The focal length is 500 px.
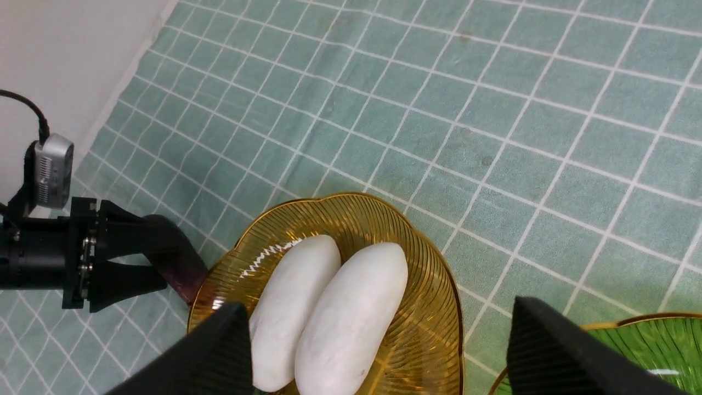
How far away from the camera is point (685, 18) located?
0.360 m

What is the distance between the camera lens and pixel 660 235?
1.054 ft

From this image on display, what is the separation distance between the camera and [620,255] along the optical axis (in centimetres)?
32.9

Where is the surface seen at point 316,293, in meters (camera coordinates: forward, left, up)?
(0.378, 0.035, -0.067)

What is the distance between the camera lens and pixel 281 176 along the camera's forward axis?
491 mm

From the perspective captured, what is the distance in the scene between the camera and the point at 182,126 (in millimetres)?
591

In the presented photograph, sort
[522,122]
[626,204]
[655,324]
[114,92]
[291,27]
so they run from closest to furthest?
[655,324], [626,204], [522,122], [291,27], [114,92]

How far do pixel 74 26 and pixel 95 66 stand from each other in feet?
0.184

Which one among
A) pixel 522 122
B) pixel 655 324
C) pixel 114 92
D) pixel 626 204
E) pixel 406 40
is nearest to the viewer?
pixel 655 324

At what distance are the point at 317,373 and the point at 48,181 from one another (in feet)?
0.843

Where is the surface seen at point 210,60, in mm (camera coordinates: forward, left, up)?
(607, 184, 178)

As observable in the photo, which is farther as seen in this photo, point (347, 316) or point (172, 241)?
point (172, 241)

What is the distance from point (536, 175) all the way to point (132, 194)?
0.460m

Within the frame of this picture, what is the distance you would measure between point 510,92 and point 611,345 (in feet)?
0.690

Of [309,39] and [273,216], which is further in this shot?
[309,39]

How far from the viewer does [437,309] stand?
35.7 cm

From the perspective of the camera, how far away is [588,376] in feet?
0.262

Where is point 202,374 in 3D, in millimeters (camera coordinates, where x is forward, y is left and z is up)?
(89, 28, -30)

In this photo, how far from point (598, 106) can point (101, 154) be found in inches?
23.11

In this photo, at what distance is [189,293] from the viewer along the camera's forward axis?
0.458 metres

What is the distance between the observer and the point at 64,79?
0.647 m

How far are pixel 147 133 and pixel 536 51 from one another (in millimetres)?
460

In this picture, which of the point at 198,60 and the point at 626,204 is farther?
the point at 198,60
